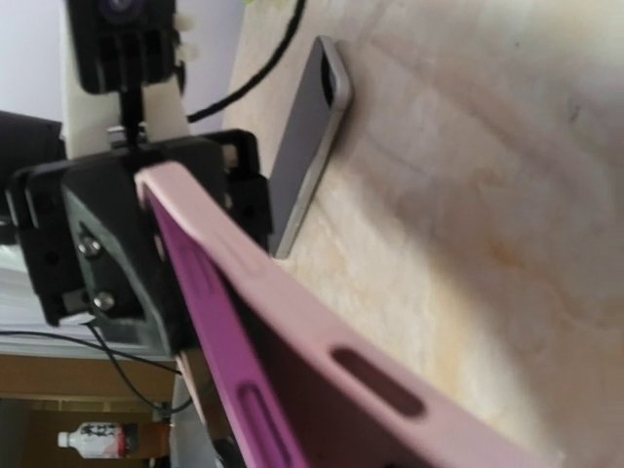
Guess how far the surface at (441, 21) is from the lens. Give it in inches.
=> ~7.4 in
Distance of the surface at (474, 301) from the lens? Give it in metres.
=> ~0.159 m
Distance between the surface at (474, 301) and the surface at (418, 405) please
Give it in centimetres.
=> ~9.9 cm
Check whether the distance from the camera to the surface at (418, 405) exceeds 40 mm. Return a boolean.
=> true
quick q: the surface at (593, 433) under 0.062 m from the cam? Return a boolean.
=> false
